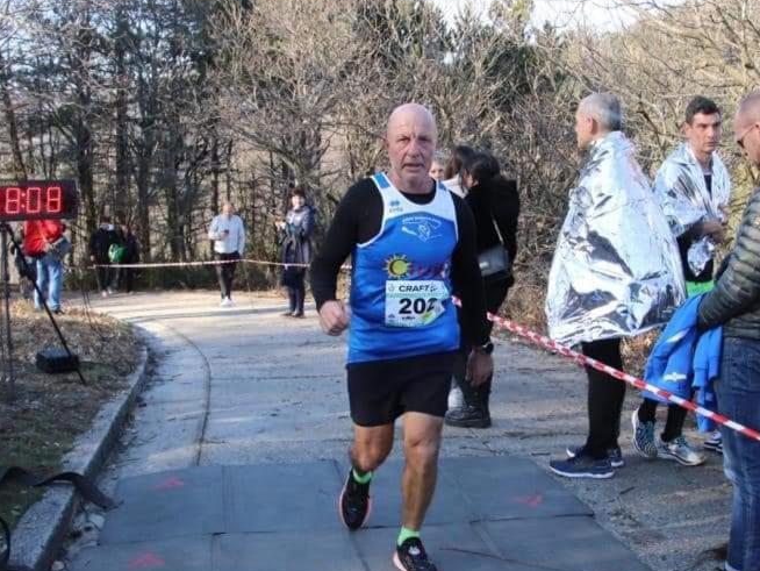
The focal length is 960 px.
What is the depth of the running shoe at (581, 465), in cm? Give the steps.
Opposite edges: (548, 465), (614, 468)
True size across the line of sight ≈ 37.5 cm
Size in pixels = √((614 - 548)² + (468 - 465)²) = 66 px
Depth = focal length × true size / size in pixels = 960 × 37.5 / 66 = 545.5 cm
